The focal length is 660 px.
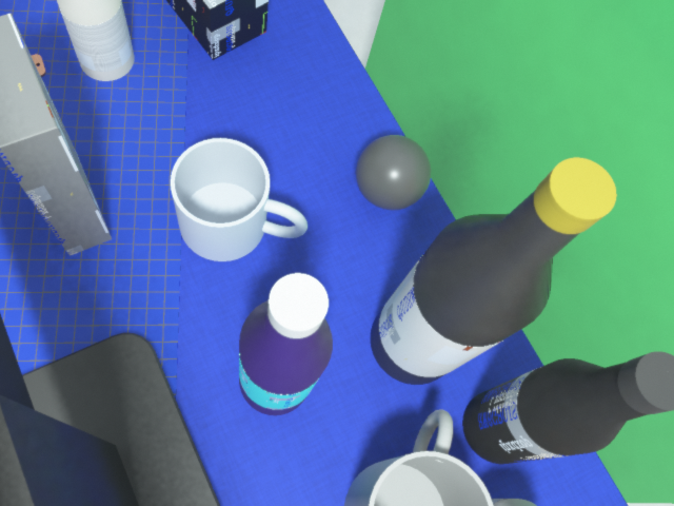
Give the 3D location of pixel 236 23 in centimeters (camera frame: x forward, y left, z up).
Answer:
(62.0, 9.5, 21.7)

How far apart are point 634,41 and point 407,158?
0.867ft

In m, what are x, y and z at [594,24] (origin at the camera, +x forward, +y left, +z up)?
(0.676, -0.257, 0.228)

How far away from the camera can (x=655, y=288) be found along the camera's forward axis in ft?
2.464

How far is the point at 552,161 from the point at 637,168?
13.1cm

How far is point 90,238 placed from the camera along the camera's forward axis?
1.790ft

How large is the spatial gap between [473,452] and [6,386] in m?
0.362

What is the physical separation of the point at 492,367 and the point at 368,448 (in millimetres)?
130

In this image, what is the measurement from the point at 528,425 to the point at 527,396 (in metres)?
0.019

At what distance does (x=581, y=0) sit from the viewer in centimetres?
67.8

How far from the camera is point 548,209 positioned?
0.984 ft

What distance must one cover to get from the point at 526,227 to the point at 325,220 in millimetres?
300

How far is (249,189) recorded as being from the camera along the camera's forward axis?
59.1 centimetres

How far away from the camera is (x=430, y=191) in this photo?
2.065 feet

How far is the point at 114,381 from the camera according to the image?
0.517 meters

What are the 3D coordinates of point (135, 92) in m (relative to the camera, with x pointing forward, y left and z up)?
(0.621, 0.193, 0.154)

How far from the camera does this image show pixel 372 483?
442 millimetres

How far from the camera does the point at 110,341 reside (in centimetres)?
52.7
